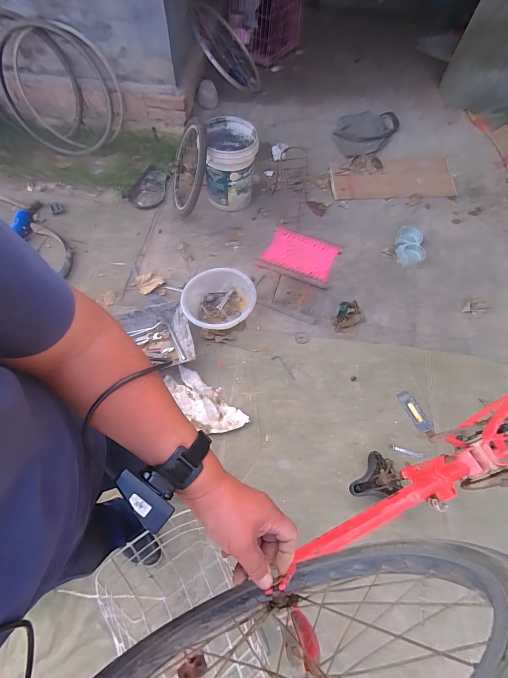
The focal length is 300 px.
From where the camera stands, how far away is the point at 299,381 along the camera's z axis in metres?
1.31

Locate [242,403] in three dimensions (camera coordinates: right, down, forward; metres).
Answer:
(-0.048, 0.274, 1.282)

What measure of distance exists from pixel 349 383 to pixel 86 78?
89.97 inches

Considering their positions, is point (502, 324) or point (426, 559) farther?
point (502, 324)

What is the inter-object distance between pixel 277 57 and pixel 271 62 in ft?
0.14

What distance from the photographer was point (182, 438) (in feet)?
1.05

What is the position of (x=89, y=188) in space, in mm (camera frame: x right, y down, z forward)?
(-1009, -920, 1835)

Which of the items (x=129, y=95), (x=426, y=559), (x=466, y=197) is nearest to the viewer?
(x=426, y=559)

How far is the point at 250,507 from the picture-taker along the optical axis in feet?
1.07

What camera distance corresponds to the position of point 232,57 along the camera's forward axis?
1996 mm

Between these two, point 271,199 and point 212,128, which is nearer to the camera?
point 212,128

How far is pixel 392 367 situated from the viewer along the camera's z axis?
1.33 m

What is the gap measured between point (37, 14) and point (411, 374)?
259.4cm

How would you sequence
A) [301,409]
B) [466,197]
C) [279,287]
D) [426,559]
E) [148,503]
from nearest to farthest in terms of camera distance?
[148,503] < [426,559] < [301,409] < [279,287] < [466,197]

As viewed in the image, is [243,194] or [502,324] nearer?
[502,324]

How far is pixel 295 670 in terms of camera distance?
0.970ft

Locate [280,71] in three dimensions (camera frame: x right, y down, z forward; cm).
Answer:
(17.2, -171.9, 193.0)

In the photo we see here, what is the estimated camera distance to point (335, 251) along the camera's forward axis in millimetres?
1253

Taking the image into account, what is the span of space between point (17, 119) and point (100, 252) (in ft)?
4.07

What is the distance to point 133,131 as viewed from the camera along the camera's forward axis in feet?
6.48

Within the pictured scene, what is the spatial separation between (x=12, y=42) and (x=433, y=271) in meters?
2.59

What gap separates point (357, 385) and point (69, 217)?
1.80 meters

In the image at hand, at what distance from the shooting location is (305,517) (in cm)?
108.1
